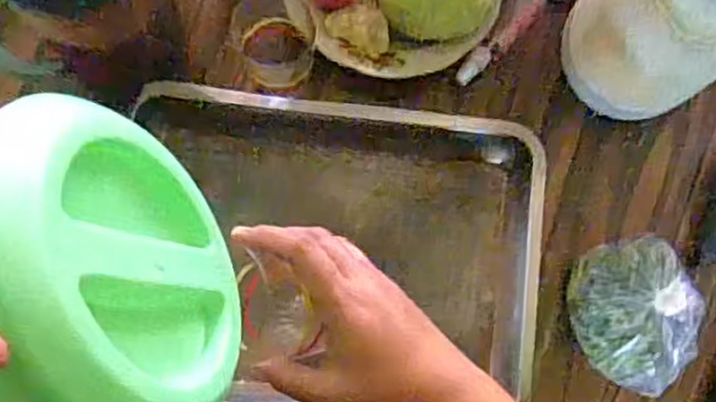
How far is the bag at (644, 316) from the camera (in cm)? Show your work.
Endpoints: (651, 234), (651, 399)
True size ≈ 15.4 cm
Size in the image = 399 − 234 = 165 px
Focal length ≈ 700 px
Distance from the camera = focal length × true size ÷ size in the image = 700 × 15.4 ÷ 165 = 65.3 cm
